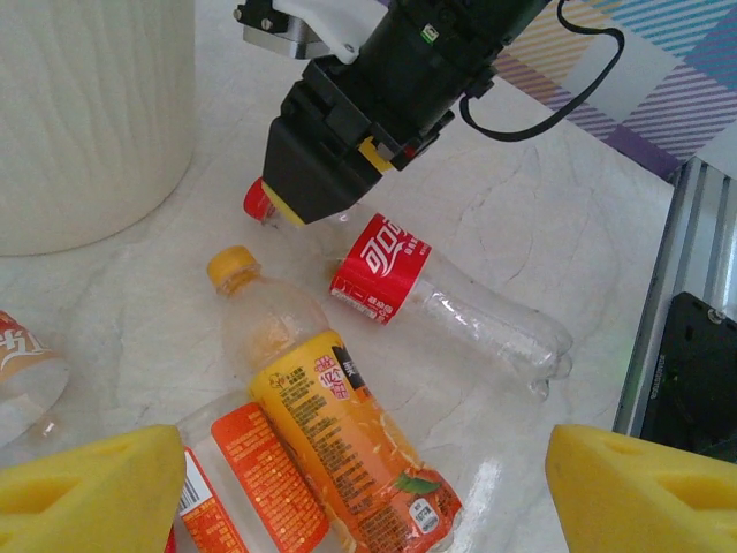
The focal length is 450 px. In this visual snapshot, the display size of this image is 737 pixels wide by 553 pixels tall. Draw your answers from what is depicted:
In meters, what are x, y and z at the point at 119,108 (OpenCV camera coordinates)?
(-0.129, -0.090, 0.238)

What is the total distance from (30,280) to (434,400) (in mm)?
277

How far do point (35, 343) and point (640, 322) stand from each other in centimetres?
44.6

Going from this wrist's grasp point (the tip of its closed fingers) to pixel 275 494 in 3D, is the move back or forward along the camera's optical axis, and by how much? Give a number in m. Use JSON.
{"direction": "forward", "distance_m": 0.121}

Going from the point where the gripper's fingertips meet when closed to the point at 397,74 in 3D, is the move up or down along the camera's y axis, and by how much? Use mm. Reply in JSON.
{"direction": "up", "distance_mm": 135}

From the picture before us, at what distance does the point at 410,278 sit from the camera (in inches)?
11.23

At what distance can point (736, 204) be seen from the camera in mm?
503

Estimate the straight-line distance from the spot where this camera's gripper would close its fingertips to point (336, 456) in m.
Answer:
0.15

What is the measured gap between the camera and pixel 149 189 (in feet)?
1.02

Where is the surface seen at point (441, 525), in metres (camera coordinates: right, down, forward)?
(0.039, 0.121, 0.219)

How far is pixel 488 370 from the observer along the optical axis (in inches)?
13.17

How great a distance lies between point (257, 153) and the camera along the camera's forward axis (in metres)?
0.37

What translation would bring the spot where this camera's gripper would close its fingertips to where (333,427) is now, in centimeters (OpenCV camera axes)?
(-1.6, 4.2, 14.0)

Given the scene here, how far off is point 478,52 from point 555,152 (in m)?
0.30

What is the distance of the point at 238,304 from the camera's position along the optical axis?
0.27 metres

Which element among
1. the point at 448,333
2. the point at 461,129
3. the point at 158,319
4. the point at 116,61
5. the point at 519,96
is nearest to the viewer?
the point at 116,61

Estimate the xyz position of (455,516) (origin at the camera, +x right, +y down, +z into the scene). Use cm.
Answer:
(4.9, 12.6, 23.7)

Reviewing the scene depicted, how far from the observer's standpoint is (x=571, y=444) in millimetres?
83

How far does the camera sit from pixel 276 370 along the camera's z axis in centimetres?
24.1

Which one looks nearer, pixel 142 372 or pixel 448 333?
pixel 142 372

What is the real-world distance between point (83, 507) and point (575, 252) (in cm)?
42.3

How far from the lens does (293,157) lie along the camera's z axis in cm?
23.8

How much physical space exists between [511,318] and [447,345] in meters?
0.05

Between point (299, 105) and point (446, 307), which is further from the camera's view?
point (446, 307)

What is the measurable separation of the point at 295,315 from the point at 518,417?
18.2cm

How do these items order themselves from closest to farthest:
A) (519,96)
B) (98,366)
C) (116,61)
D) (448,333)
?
(116,61)
(98,366)
(448,333)
(519,96)

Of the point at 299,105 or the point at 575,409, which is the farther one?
the point at 575,409
